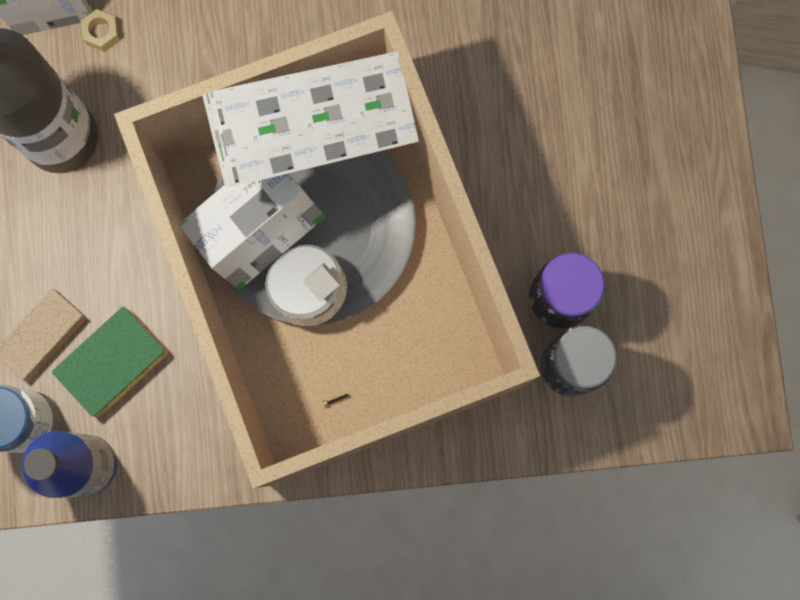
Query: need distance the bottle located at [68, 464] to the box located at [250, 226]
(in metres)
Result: 0.30
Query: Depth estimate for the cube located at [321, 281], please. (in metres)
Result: 1.31
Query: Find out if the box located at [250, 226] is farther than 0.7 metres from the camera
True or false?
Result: true
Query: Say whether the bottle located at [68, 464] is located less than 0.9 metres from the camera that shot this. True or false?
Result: false
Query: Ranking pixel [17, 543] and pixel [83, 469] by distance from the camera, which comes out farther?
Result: pixel [17, 543]
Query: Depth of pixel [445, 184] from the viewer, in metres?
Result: 1.26
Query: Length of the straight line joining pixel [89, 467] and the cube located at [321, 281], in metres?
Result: 0.30
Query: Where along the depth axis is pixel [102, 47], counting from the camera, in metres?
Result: 1.43
